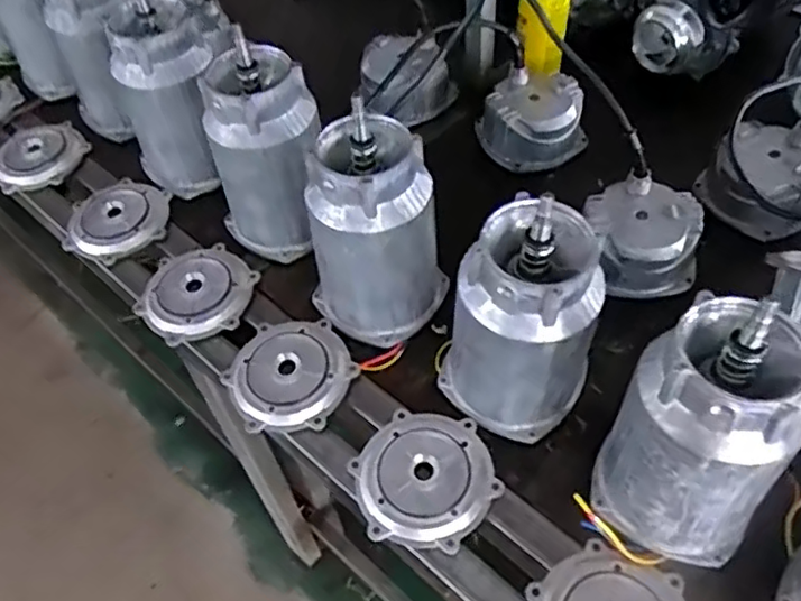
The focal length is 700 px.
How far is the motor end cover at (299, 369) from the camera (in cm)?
72.4
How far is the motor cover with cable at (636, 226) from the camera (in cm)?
77.4
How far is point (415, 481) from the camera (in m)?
0.633
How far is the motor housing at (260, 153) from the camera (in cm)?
78.0
